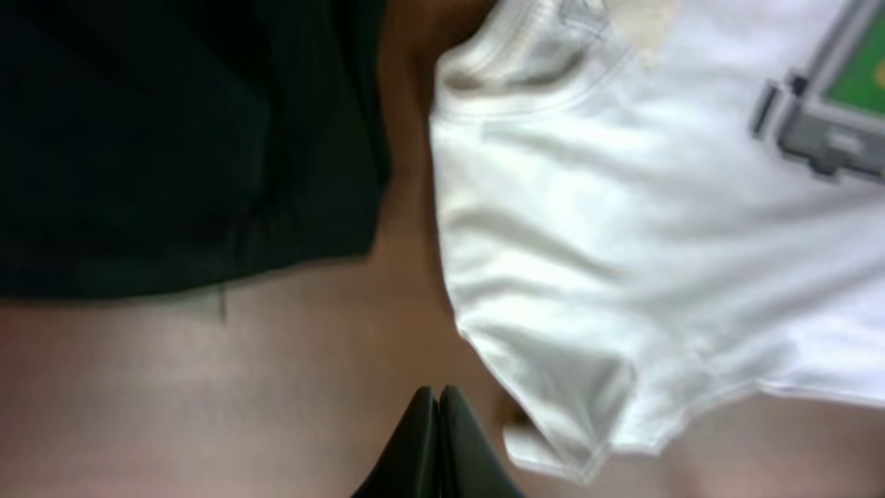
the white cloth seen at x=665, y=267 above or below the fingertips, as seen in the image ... above
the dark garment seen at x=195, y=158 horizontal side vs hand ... left
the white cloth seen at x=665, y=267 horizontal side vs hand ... right
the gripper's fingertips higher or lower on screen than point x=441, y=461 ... higher
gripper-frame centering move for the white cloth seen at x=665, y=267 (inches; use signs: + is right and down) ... [5.4, 2.3]
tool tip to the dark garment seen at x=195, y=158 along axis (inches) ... 2.8
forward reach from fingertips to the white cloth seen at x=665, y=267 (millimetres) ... 172
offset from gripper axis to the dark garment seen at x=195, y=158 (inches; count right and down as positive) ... [-3.1, -1.4]
